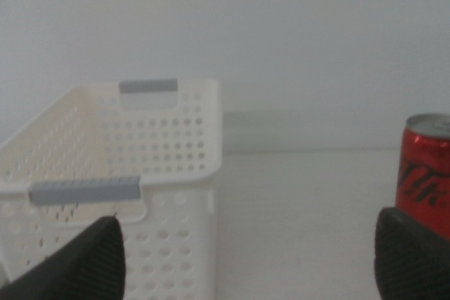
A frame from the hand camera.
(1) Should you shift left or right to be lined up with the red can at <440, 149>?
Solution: Right.
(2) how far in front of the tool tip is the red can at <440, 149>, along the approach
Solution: Roughly 168 mm.
